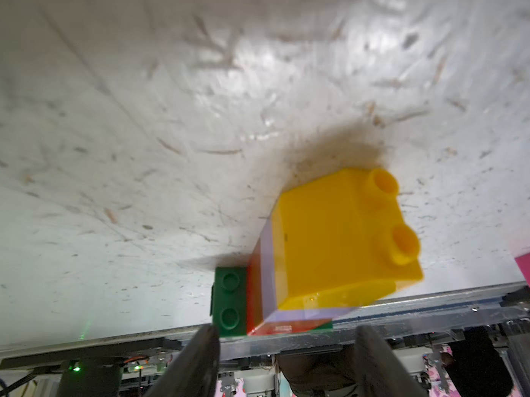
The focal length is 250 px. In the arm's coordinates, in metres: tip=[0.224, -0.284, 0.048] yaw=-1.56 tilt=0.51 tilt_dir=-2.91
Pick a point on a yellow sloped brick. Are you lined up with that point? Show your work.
Yellow sloped brick: pixel (334, 243)
Where the gripper would land: (277, 242)
Offset right in the image ≈ 0.015 m
Offset up in the image ≈ 0.043 m
Image right, in the arm's axes = (cos(yaw), sin(yaw)) = (cos(-1.56), sin(-1.56)) = (0.011, -1.000)
Image up, in the arm's axes = (-sin(yaw), cos(yaw)) = (1.000, 0.011)
Move = offset right * image right + offset up * image up = 0.015 * (0.011, -1.000) + 0.043 * (1.000, 0.011) = (0.043, -0.015) m
Target = tip + move = (0.224, -0.284) + (0.043, -0.015) = (0.267, -0.299) m
Distance to move = sqrt(0.043^2 + (-0.015)^2) = 0.046 m
Lined up (within 0.02 m)? 0.046 >= 0.02, so no
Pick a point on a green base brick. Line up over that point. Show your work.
Green base brick: pixel (230, 302)
Where the gripper would land: (277, 242)
Offset right in the image ≈ -0.025 m
Offset up in the image ≈ -0.026 m
Image right, in the arm's axes = (cos(yaw), sin(yaw)) = (cos(-1.56), sin(-1.56)) = (0.011, -1.000)
Image up, in the arm's axes = (-sin(yaw), cos(yaw)) = (1.000, 0.011)
Move = offset right * image right + offset up * image up = -0.025 * (0.011, -1.000) + (-0.026) * (1.000, 0.011) = (-0.026, 0.025) m
Target = tip + move = (0.224, -0.284) + (-0.026, 0.025) = (0.198, -0.259) m
Distance to move = sqrt((-0.026)^2 + 0.025^2) = 0.036 m
Lined up before moving (within 0.02 m)? 0.036 >= 0.02, so no
